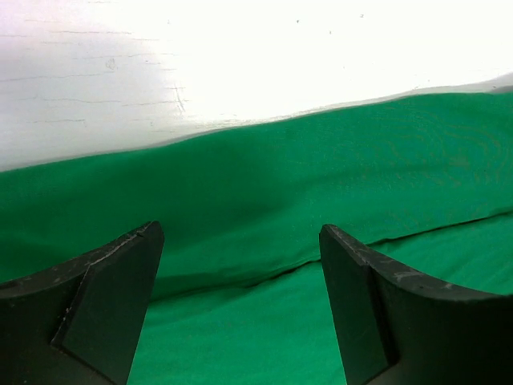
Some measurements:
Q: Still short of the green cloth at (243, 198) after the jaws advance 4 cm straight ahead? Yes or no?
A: No
